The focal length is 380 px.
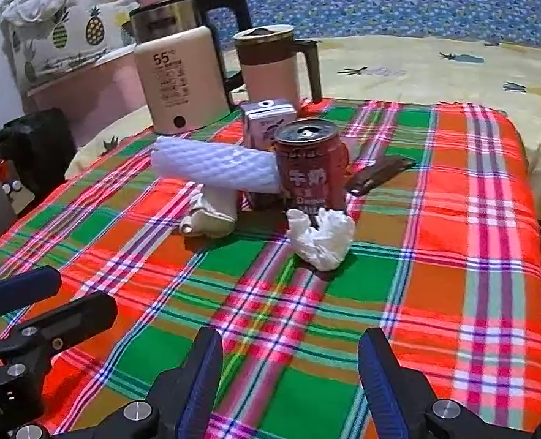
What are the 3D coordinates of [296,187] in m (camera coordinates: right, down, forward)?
(0.019, -0.024, 0.276)

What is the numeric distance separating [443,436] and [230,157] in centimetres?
25.6

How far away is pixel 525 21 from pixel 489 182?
1.34m

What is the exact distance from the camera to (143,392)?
20.2cm

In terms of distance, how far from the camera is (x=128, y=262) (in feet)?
1.05

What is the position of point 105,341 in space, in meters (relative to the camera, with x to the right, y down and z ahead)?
(-0.119, 0.085, 0.242)

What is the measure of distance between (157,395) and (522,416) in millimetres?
181

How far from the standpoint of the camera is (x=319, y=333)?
223 millimetres

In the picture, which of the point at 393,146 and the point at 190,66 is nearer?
the point at 393,146

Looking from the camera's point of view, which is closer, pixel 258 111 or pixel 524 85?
pixel 258 111

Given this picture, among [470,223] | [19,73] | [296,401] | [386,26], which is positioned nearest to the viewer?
[296,401]

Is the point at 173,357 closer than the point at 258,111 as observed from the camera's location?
Yes

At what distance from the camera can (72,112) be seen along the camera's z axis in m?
1.19

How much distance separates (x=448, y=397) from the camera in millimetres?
167

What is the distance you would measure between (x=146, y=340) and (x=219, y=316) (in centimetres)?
5.4

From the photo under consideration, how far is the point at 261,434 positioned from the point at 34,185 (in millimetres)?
1266

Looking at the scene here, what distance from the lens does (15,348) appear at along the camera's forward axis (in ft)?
0.36

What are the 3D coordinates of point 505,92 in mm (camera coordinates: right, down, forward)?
(576, -327, 765)

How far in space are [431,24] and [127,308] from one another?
4.935ft

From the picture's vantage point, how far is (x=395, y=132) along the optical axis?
1.453 feet

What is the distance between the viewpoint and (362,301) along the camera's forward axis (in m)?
0.24

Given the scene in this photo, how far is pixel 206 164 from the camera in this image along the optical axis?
0.29 m

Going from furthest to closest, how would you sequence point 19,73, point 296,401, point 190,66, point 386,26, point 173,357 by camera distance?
point 386,26 → point 19,73 → point 190,66 → point 173,357 → point 296,401
